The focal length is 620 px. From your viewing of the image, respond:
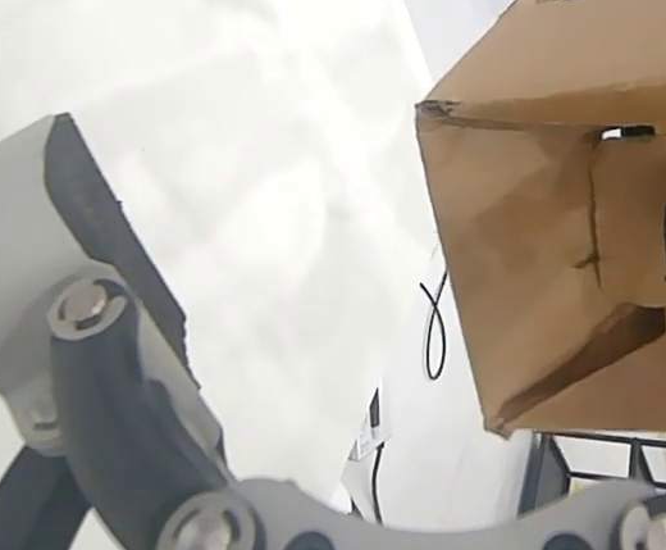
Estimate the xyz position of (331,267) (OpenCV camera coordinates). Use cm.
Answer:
(-0.1, -0.6, 45.0)

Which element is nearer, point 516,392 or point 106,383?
point 106,383

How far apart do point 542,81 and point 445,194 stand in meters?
0.028

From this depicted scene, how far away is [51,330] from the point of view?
0.268 feet

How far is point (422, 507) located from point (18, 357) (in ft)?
6.108

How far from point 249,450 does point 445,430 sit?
5.334 ft

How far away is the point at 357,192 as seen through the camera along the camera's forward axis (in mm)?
475

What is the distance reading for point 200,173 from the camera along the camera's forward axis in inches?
13.63

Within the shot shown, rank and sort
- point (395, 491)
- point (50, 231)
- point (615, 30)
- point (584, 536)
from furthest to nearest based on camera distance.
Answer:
point (395, 491)
point (615, 30)
point (50, 231)
point (584, 536)

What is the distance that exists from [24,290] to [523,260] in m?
0.086

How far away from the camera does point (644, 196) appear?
0.113 metres

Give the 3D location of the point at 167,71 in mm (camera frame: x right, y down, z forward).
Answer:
(-87, -105, 322)

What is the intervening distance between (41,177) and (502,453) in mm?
2384

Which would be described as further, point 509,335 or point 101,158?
point 101,158

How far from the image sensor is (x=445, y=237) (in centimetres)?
12.2

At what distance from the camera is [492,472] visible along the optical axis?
87.18 inches

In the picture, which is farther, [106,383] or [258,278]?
[258,278]

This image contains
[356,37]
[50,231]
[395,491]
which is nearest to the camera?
[50,231]

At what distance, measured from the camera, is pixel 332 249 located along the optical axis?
0.452 meters

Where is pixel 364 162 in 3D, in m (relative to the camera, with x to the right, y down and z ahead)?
(0.023, -0.086, 0.479)

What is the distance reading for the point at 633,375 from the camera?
0.426 ft

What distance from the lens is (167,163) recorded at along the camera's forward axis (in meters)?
0.328

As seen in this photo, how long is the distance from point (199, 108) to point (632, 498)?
0.316 metres
